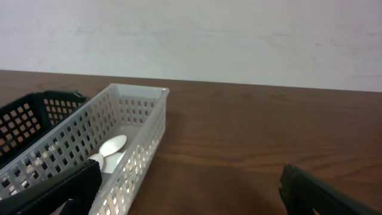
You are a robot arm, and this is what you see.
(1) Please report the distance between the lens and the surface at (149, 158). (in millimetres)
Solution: 307 millimetres or so.
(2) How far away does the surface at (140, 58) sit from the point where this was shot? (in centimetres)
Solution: I'd estimate 59.9 centimetres.
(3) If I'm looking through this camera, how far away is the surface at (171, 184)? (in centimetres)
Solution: I'd say 28.7 centimetres.
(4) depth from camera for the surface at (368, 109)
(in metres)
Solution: It's about 0.483 metres away.
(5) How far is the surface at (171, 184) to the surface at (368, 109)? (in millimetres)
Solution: Looks like 529 millimetres.
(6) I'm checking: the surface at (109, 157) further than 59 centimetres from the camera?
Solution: No.
